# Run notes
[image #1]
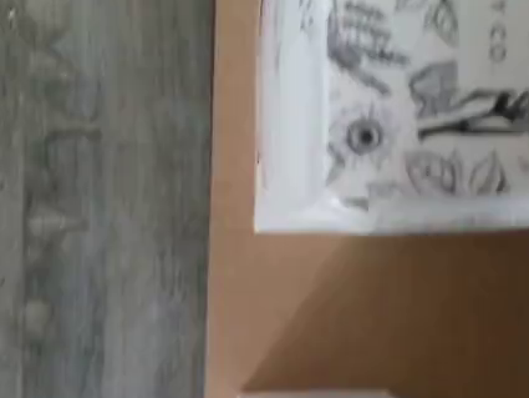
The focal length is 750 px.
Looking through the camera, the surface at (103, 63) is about 393 mm away.
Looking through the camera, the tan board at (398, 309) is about 325 mm away.
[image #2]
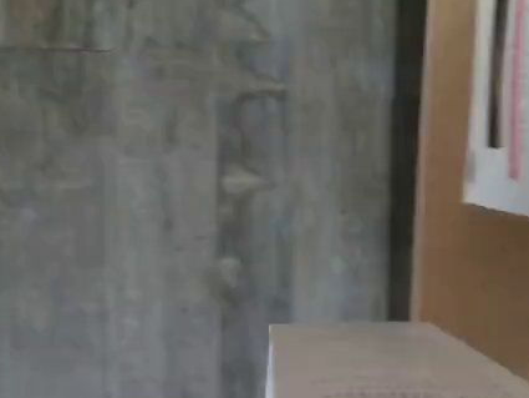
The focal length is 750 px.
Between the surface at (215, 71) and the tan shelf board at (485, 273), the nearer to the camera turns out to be the tan shelf board at (485, 273).
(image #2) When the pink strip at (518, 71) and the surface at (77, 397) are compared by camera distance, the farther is the surface at (77, 397).
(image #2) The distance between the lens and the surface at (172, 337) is 411 mm.
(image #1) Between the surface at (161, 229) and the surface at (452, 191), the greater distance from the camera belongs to the surface at (161, 229).
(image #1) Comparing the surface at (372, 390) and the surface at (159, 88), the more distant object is the surface at (159, 88).
